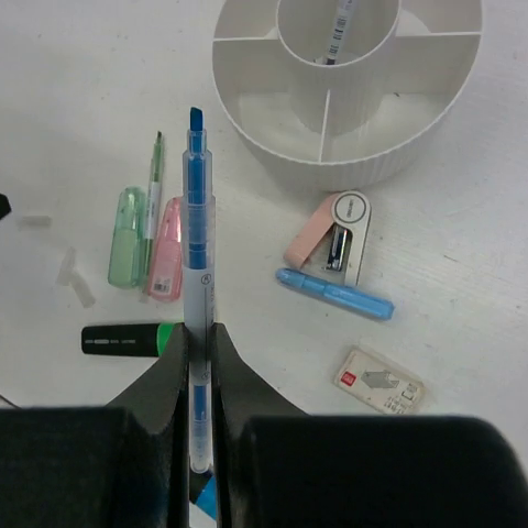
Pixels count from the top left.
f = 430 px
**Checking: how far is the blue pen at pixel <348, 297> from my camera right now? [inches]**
11.8in

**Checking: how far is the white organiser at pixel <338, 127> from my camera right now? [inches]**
11.2in

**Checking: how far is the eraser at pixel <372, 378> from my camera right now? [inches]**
11.7in

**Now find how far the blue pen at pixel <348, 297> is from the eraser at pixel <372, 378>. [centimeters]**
5.8cm

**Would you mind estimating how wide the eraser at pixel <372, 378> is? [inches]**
1.3in

